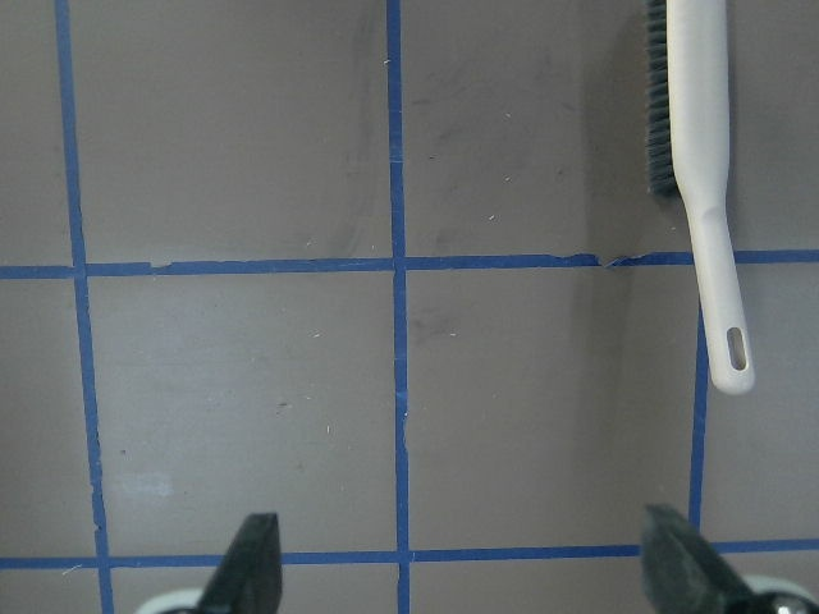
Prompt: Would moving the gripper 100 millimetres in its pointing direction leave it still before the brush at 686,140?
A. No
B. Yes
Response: B. Yes

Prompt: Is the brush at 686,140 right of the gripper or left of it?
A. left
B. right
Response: B. right

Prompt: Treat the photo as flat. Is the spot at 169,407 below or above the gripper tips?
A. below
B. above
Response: B. above

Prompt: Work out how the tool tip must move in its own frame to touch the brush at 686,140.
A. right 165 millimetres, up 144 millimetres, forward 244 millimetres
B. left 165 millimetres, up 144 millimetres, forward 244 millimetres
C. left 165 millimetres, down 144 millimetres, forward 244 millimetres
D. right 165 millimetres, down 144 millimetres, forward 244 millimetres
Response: A. right 165 millimetres, up 144 millimetres, forward 244 millimetres

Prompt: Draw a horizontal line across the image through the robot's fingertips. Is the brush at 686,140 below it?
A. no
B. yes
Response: A. no

